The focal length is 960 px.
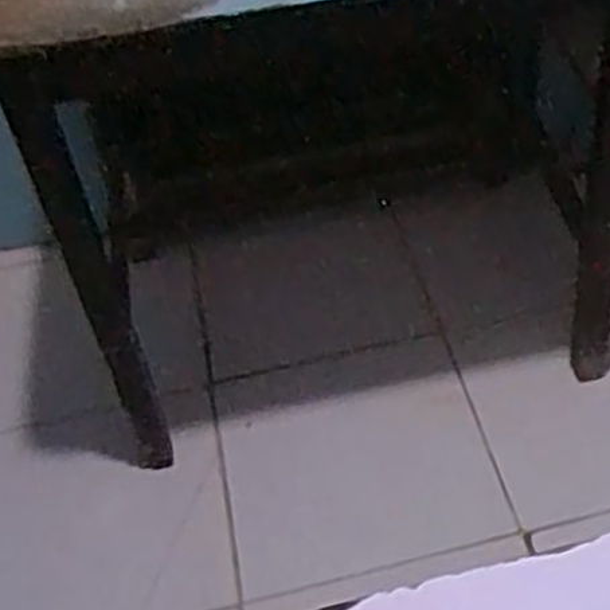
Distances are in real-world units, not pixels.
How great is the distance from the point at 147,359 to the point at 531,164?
0.683 meters

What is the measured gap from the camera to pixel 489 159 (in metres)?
1.381

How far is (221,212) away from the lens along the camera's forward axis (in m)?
1.422

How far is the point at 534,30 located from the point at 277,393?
30.07 inches

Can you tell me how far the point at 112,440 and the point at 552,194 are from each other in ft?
2.622

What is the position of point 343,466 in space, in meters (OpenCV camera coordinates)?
(0.064, 0.263, 1.588)

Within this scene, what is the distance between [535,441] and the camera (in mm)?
1567

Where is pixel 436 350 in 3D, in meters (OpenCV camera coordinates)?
(0.223, 0.076, 1.624)

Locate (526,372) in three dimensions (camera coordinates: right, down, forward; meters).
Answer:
(0.373, 0.114, 1.604)

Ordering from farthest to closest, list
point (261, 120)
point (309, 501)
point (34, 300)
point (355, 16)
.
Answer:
point (34, 300), point (309, 501), point (261, 120), point (355, 16)

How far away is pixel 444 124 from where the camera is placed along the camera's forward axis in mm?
1303

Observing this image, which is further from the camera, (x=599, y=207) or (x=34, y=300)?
(x=34, y=300)

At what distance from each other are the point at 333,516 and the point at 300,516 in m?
0.054

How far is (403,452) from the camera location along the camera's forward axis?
5.223ft

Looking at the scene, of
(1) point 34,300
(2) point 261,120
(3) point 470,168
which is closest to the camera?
(2) point 261,120

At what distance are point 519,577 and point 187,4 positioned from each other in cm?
71.6

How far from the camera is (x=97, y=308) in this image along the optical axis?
1.595 m

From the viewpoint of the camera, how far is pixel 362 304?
5.147 ft

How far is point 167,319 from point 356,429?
0.361 m

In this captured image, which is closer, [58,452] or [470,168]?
[470,168]

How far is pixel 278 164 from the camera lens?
134.1cm

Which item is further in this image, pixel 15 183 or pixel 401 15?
pixel 15 183

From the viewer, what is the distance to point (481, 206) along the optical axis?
1.464 metres
